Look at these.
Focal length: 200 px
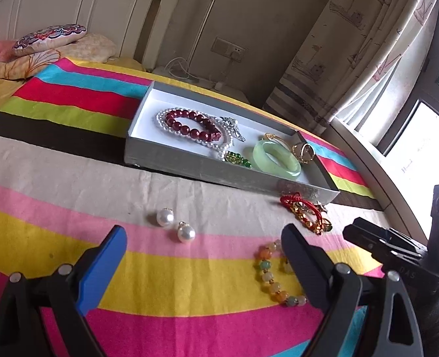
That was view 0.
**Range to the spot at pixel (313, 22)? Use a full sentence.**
The z-distance from the camera to the spot at pixel (313, 22) is 32.1 inches.

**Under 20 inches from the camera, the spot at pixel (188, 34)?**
No.

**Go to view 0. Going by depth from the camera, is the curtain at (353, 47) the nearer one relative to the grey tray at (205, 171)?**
No.

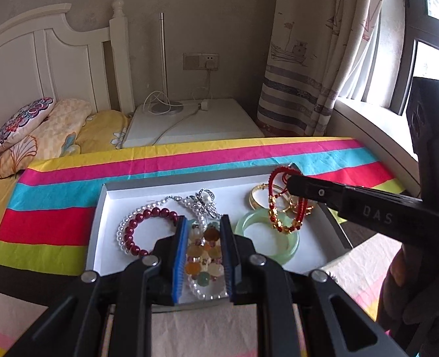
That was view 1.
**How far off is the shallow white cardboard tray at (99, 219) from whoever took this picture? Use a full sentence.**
From the viewpoint of this photo, the shallow white cardboard tray at (99, 219) is 8.5 inches away.

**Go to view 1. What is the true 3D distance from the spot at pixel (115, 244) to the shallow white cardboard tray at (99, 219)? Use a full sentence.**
The real-world distance between the spot at pixel (115, 244) and the shallow white cardboard tray at (99, 219) is approximately 1.5 inches.

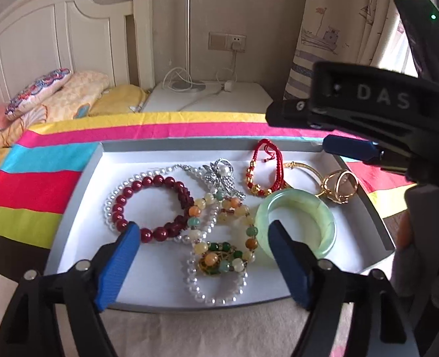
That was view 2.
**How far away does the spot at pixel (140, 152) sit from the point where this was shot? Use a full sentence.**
The distance from the camera to the spot at pixel (140, 152) comes out to 8.7 inches.

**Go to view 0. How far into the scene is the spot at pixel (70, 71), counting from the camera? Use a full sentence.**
The camera sees the spot at pixel (70, 71) at a depth of 10.7 inches.

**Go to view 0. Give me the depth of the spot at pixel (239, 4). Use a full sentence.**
The spot at pixel (239, 4) has a depth from the camera of 29.7 inches.

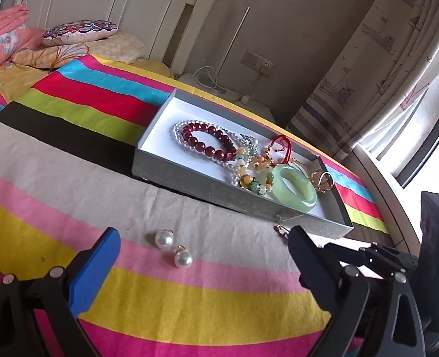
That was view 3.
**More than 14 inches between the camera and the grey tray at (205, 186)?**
No.

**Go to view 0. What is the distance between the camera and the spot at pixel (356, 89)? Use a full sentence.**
The distance from the camera to the spot at pixel (356, 89) comes out to 21.0 inches.

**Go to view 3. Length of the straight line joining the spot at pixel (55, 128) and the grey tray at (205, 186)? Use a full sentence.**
The segment joining the spot at pixel (55, 128) and the grey tray at (205, 186) has a length of 7.2 inches.

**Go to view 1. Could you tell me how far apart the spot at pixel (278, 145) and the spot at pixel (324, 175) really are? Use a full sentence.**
Taking depth into account, the spot at pixel (278, 145) and the spot at pixel (324, 175) are 4.6 inches apart.

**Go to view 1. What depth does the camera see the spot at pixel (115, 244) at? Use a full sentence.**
From the lens, the spot at pixel (115, 244) is about 8.3 inches away.

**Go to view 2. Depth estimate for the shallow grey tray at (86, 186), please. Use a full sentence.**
The shallow grey tray at (86, 186) appears at a camera distance of 6.7 inches.

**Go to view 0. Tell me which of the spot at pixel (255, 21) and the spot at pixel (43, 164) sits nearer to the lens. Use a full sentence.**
Comparing how far the spot at pixel (255, 21) and the spot at pixel (43, 164) are from the camera, the nearer is the spot at pixel (43, 164).

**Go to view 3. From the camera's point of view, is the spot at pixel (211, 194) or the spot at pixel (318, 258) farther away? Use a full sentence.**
For the spot at pixel (318, 258) versus the spot at pixel (211, 194), the deeper object is the spot at pixel (211, 194).

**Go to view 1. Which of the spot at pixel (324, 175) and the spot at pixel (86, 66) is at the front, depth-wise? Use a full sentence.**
Between the spot at pixel (324, 175) and the spot at pixel (86, 66), the one closer to the camera is the spot at pixel (324, 175).

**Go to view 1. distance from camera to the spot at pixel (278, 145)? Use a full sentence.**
The camera sees the spot at pixel (278, 145) at a depth of 16.3 inches.

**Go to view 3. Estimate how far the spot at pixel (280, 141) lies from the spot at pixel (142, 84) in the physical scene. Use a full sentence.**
The spot at pixel (142, 84) and the spot at pixel (280, 141) are 10.5 inches apart.

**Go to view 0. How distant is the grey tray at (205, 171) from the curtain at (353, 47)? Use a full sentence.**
The segment joining the curtain at (353, 47) and the grey tray at (205, 171) has a length of 34.5 inches.

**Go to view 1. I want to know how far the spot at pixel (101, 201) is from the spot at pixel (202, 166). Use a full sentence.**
Going straight from the spot at pixel (101, 201) to the spot at pixel (202, 166) covers 6.9 inches.

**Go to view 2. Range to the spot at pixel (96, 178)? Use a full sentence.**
In camera coordinates, the spot at pixel (96, 178) has a depth of 7.5 inches.

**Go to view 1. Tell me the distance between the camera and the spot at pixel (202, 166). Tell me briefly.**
The depth of the spot at pixel (202, 166) is 13.6 inches.

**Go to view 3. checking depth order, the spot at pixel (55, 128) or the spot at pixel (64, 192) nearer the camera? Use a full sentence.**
The spot at pixel (55, 128) and the spot at pixel (64, 192) differ in depth, and the closer of them is the spot at pixel (64, 192).

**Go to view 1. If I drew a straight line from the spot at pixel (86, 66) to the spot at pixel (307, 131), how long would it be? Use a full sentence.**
The vector from the spot at pixel (86, 66) to the spot at pixel (307, 131) has a length of 39.9 inches.

